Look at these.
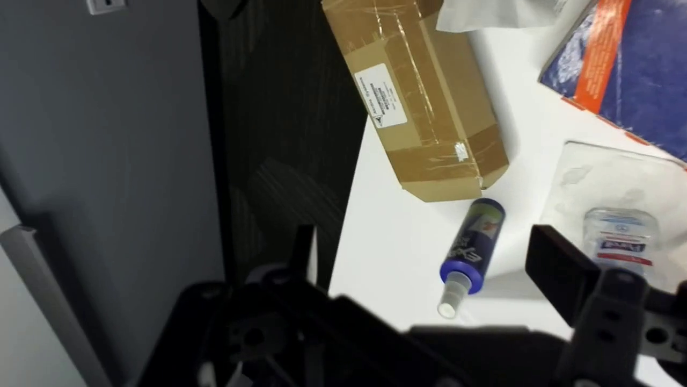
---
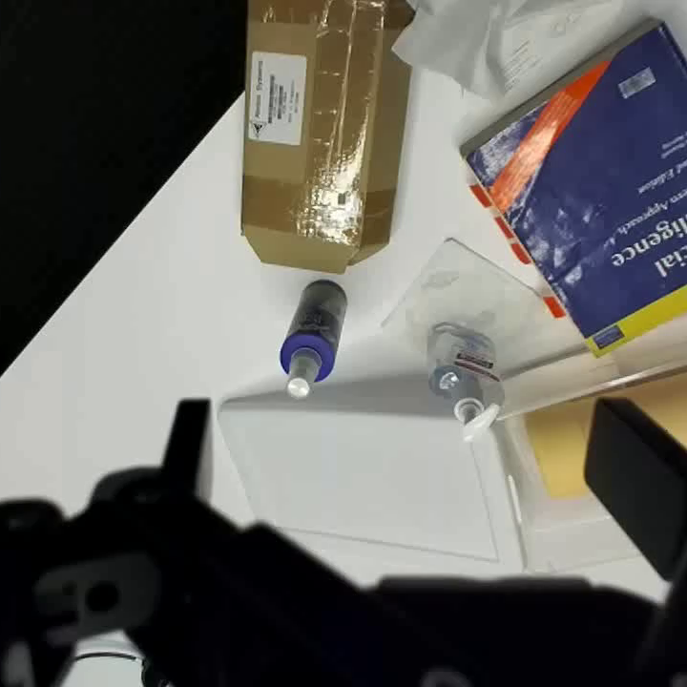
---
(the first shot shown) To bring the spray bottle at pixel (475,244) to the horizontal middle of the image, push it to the left.
